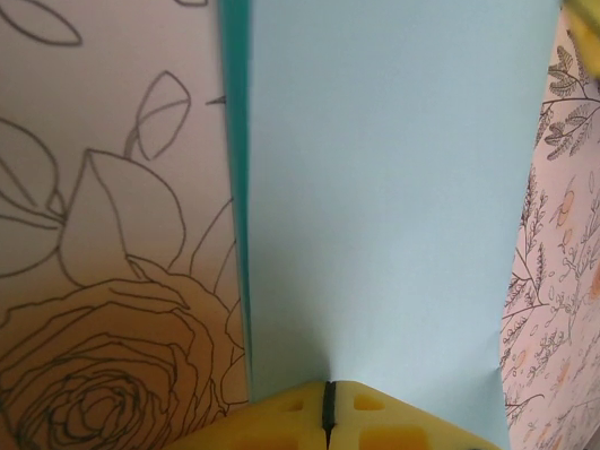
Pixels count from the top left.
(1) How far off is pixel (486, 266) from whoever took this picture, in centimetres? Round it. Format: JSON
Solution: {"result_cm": 12}
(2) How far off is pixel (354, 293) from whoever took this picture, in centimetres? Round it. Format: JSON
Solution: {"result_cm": 9}
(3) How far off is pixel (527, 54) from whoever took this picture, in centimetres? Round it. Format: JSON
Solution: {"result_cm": 10}
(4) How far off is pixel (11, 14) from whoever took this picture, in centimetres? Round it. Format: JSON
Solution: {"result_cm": 4}
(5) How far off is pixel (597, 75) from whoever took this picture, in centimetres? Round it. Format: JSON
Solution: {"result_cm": 13}
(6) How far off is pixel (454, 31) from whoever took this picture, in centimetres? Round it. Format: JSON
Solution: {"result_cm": 8}
